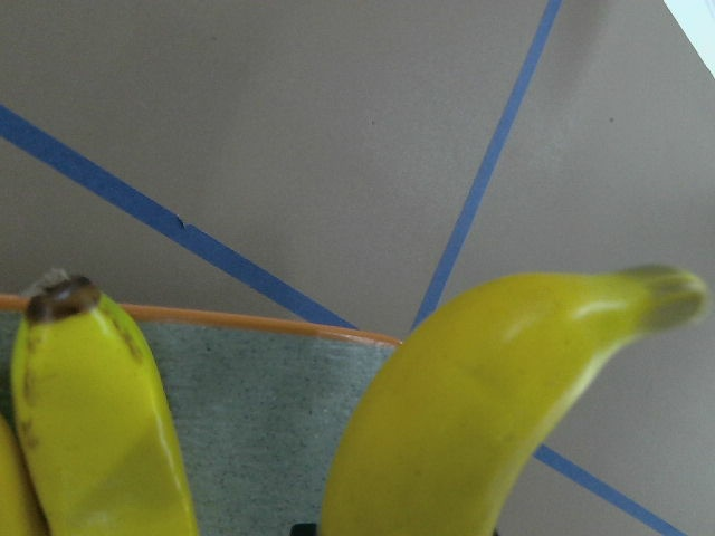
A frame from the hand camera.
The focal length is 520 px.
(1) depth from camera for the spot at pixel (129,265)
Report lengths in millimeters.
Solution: Around 208 millimeters
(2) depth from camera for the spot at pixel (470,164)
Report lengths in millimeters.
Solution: Around 312 millimeters
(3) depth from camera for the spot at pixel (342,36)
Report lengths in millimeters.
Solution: Around 268 millimeters
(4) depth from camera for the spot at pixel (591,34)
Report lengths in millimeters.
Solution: Around 385 millimeters
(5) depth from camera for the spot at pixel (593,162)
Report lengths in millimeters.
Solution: Around 378 millimeters
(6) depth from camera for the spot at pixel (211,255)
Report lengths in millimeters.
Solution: Around 226 millimeters
